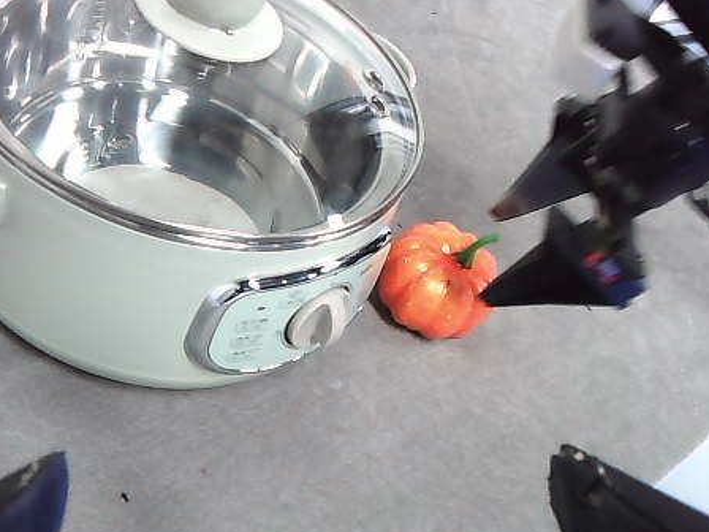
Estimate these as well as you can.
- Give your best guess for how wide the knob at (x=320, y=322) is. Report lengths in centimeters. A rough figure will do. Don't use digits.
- Four centimetres.
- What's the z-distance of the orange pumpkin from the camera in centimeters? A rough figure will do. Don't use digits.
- Forty-seven centimetres.
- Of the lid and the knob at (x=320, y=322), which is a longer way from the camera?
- The lid.
